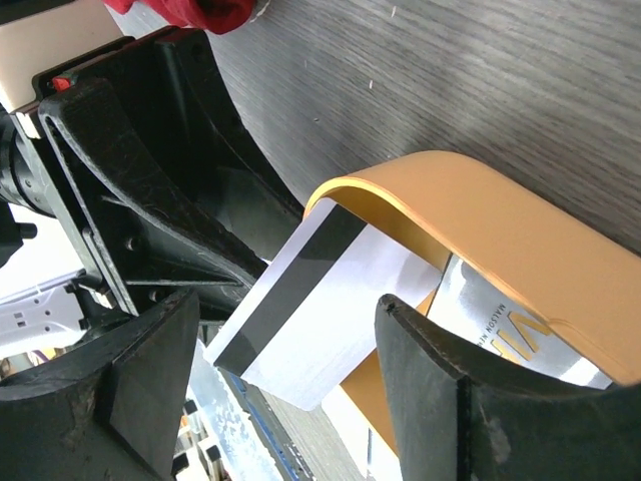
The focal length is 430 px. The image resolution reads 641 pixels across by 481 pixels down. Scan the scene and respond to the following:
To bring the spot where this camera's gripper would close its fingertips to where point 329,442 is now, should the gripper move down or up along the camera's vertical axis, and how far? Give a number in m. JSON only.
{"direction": "down", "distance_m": 0.141}

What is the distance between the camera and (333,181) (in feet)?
0.445

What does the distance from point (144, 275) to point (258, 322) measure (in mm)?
53

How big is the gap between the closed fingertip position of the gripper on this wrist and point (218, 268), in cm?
3.4

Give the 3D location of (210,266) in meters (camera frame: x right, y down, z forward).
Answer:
(-0.043, 0.010, 0.167)

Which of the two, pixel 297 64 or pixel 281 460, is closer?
pixel 297 64

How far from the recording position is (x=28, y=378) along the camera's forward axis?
0.072 m

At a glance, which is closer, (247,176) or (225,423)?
(247,176)

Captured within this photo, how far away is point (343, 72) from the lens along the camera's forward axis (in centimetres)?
17.6

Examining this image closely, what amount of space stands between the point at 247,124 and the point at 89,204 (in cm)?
13.2

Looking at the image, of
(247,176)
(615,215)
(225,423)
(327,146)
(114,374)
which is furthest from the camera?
(225,423)

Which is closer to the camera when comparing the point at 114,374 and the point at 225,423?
the point at 114,374

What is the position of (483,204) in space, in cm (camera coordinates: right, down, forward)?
(4.2, -0.9, 11.4)

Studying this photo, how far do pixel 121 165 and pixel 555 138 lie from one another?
130 millimetres

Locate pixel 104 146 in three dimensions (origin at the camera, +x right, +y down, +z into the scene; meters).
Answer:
(-0.070, -0.030, 0.136)

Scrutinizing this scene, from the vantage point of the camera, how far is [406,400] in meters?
0.110

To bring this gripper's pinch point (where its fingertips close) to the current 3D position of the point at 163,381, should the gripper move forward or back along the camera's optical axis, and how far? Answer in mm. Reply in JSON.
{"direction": "back", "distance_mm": 42}

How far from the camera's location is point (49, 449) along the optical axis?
0.057 metres

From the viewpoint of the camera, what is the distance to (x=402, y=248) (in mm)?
147

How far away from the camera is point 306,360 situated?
0.169 metres

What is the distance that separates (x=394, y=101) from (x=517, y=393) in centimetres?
12.0

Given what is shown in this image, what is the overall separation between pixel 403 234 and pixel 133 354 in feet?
0.332

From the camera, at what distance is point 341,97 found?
0.182 metres

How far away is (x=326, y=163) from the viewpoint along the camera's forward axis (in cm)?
20.9

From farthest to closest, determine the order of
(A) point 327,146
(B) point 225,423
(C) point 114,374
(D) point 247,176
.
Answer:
(B) point 225,423 → (A) point 327,146 → (D) point 247,176 → (C) point 114,374

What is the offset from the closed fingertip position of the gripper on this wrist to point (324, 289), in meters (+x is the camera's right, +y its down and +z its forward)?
(0.013, -0.003, 0.004)

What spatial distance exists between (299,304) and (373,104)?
0.081m
